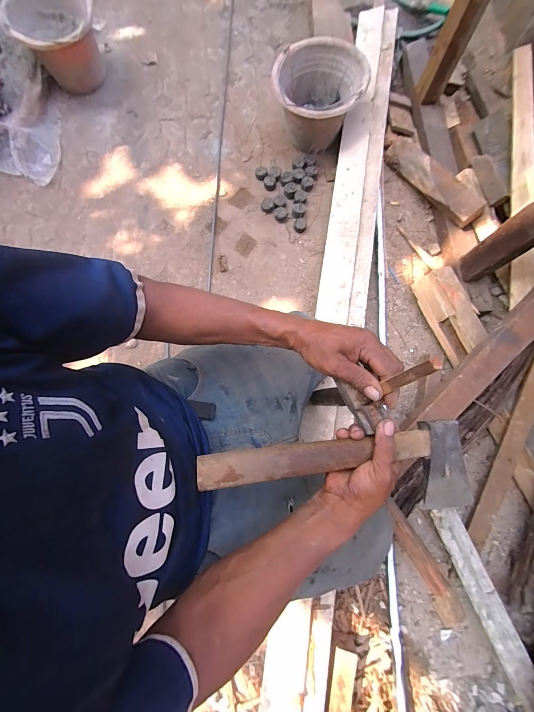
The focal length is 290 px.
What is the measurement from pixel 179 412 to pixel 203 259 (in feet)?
1.712

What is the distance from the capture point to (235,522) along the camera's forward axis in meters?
0.421

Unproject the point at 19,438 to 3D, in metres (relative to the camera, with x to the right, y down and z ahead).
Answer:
(-0.153, 0.051, 0.180)

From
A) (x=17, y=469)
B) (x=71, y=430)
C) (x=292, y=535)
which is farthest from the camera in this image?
(x=292, y=535)

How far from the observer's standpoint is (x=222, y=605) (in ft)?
1.021

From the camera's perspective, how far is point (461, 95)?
0.887 m

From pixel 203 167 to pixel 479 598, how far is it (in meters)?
1.253

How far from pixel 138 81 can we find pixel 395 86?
2.692 feet

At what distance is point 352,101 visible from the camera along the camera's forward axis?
27.99 inches

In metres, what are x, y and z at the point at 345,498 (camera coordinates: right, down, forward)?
(0.092, 0.169, 0.344)

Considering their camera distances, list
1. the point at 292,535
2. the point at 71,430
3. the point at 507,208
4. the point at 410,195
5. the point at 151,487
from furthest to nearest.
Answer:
1. the point at 410,195
2. the point at 507,208
3. the point at 292,535
4. the point at 151,487
5. the point at 71,430

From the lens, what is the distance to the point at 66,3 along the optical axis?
83.1 cm

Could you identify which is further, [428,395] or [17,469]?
[428,395]

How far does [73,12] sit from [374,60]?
2.921 ft

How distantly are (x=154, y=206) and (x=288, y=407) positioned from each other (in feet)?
2.371

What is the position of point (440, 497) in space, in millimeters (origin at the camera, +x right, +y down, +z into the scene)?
(215, 175, 361)

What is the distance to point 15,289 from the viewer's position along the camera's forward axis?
21.2 centimetres

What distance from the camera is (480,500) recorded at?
631 mm

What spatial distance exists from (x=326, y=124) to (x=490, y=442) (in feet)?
2.932

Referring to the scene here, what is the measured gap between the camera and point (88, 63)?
841mm

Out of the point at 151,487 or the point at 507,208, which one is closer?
the point at 151,487

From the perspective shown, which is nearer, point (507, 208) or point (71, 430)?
point (71, 430)

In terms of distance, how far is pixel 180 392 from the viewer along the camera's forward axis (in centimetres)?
44.7
